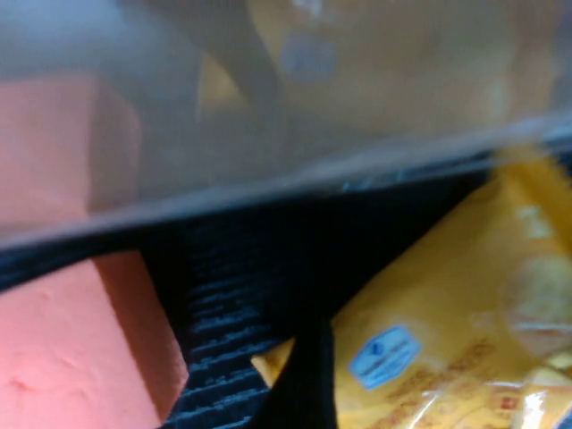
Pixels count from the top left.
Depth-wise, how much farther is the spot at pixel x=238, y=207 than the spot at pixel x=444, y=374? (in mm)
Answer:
Around 29 mm.
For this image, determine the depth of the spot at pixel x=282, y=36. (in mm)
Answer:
Around 144 mm.
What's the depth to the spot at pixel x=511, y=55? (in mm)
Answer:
Around 146 mm.
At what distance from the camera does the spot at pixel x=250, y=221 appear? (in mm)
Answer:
Around 142 mm.
